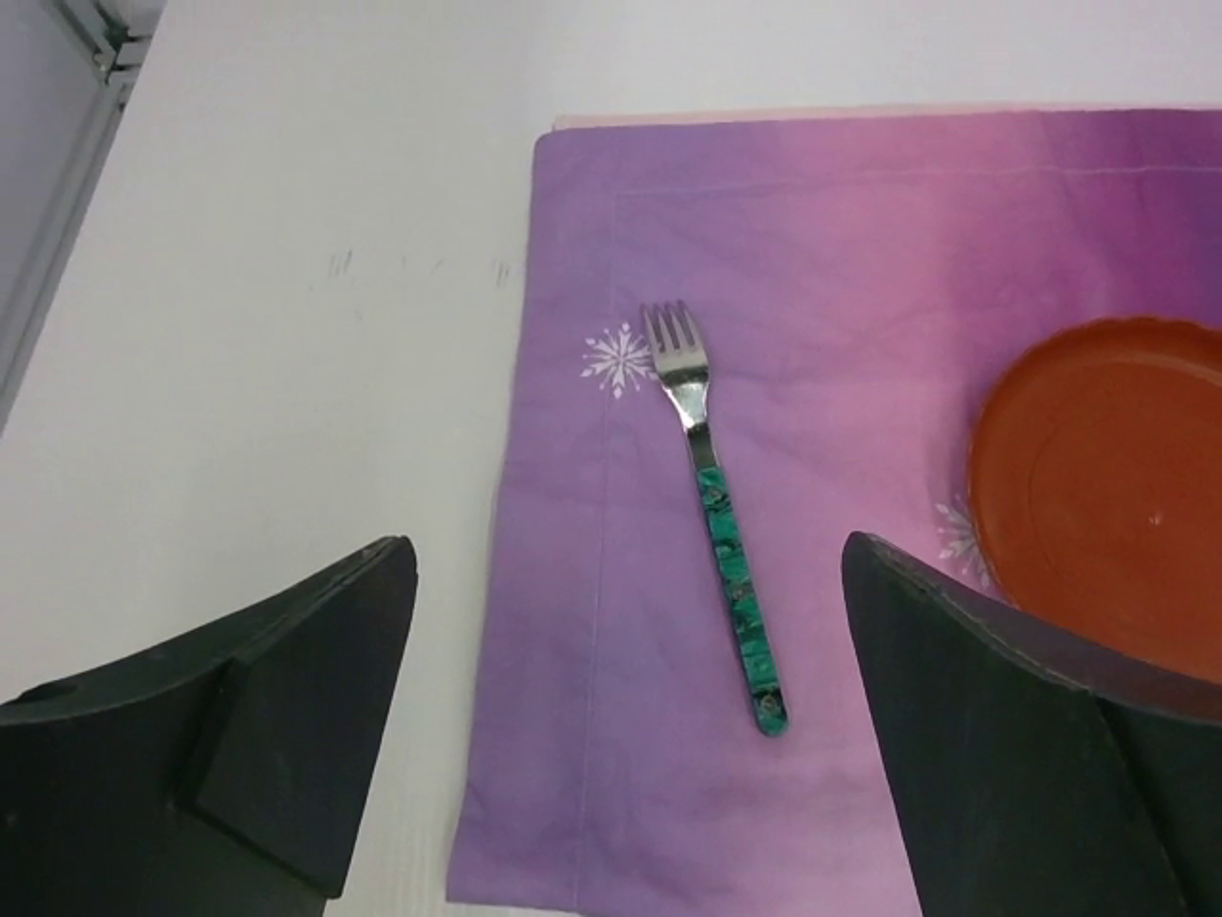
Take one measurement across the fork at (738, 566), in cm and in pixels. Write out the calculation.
Physical span ≈ 20.9 cm
Opposite edges: (664, 304), (785, 728)
Span in the image = √((785 - 664)² + (728 - 304)²) = 441 px
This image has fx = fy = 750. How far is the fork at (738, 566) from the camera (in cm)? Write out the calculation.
Depth = focal length · physical span / span in the image = 750 · 20.9 / 441 = 35.5 cm
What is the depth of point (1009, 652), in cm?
8.6
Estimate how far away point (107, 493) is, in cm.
36.0
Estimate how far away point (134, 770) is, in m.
0.07
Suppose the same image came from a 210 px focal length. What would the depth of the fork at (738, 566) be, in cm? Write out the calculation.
Depth = focal length · physical span / span in the image = 210 · 20.9 / 441 = 10.0 cm
